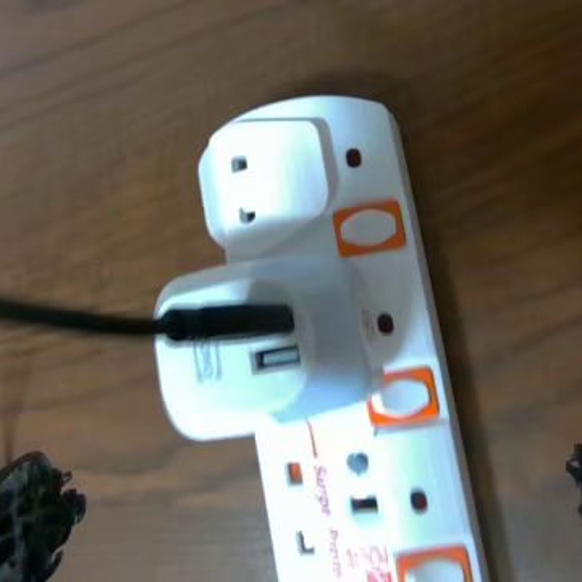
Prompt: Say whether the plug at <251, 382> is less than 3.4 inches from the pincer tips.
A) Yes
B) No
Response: A

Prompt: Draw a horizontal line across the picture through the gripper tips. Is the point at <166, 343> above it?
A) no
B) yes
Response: B

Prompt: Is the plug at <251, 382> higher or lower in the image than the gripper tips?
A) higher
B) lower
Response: A

